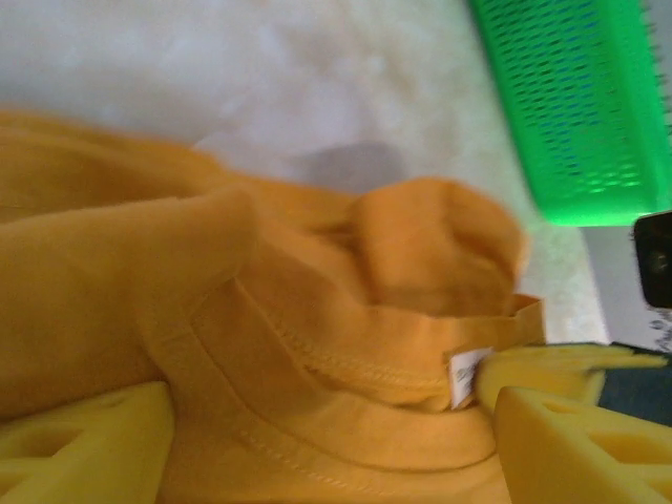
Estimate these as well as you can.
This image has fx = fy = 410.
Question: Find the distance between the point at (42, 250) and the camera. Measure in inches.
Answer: 3.0 inches

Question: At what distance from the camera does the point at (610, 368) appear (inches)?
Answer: 5.3 inches

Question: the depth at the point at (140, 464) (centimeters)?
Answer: 8.1 centimeters

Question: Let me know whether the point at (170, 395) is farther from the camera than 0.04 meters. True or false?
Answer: true

